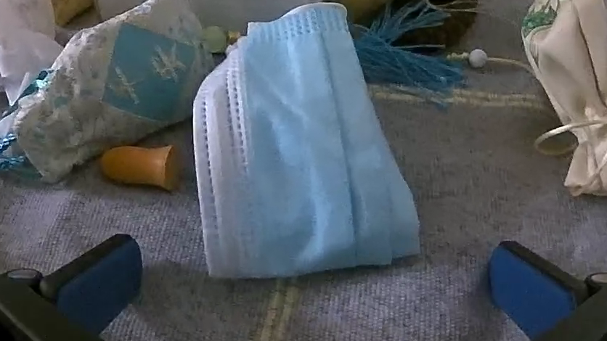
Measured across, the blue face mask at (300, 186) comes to 2.1 in.
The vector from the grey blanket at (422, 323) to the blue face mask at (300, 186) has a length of 2.0 in.
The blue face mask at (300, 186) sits 5.8 in from the camera.
